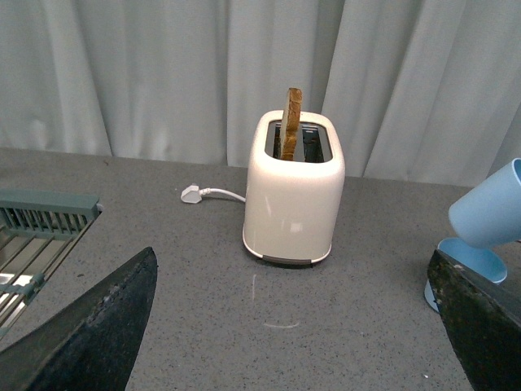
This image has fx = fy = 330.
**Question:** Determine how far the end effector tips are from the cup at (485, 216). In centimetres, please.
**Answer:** 34.9 centimetres

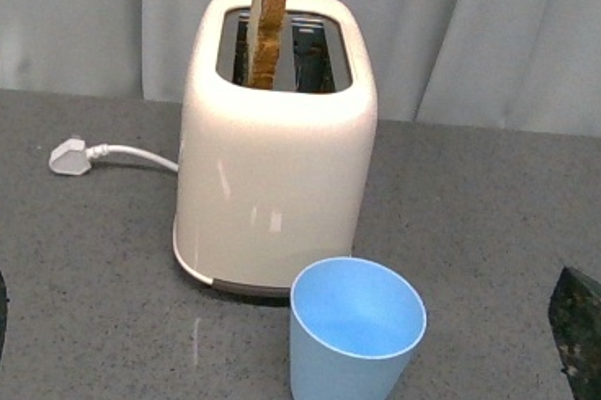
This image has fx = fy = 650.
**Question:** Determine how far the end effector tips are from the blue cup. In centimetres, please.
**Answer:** 34.0 centimetres

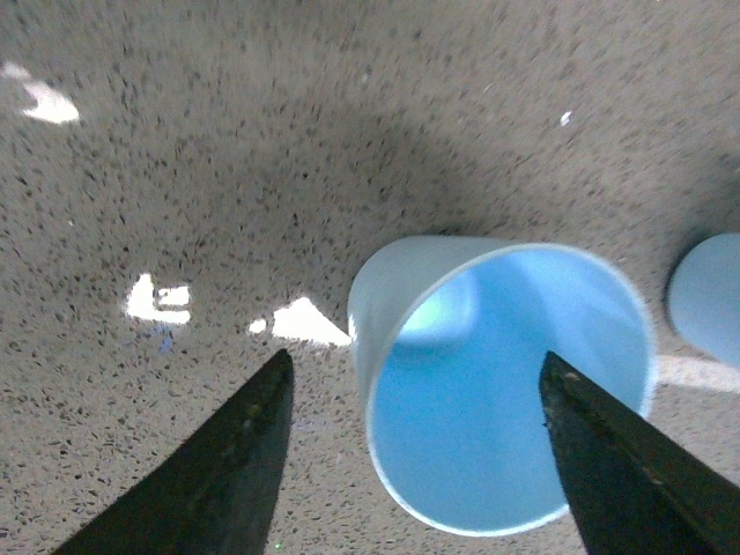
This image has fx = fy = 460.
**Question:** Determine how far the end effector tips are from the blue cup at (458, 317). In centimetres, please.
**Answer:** 9.1 centimetres

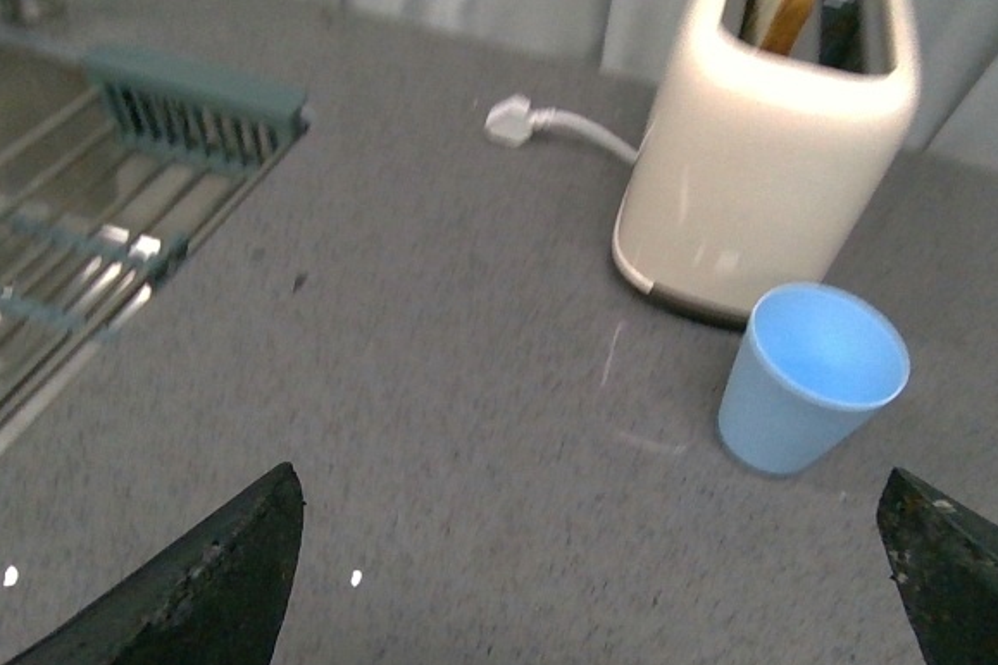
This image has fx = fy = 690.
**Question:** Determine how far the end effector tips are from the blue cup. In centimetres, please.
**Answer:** 31.8 centimetres

